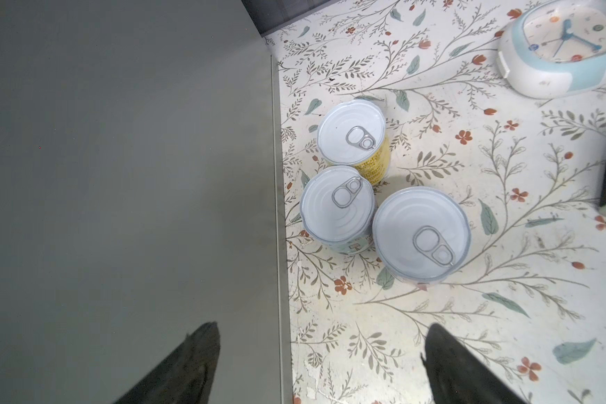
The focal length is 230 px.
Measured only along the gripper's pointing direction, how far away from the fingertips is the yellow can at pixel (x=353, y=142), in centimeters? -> 18.2 cm
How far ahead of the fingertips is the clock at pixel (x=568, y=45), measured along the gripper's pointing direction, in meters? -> 0.208 m
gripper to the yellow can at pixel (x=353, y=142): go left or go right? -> right
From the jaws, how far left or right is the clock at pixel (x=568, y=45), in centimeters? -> right by 24.8 cm
